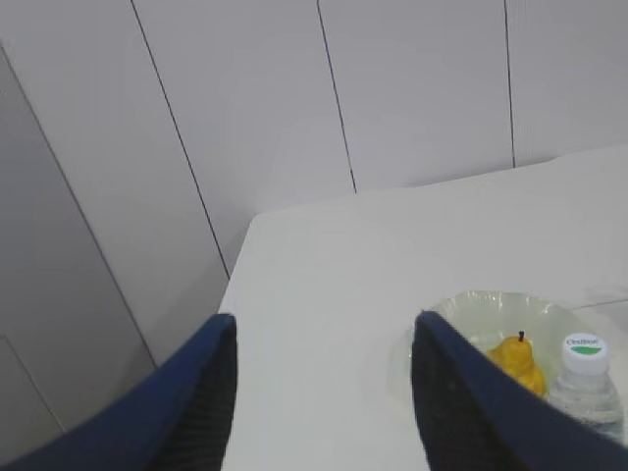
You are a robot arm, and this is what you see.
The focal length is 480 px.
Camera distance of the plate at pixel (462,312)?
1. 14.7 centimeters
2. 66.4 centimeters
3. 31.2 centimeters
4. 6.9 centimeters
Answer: 2.
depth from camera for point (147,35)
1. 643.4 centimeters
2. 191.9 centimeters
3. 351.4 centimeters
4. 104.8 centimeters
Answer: 4.
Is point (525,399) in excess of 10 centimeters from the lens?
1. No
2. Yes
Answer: 1.
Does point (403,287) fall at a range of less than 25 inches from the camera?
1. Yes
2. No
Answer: 2.
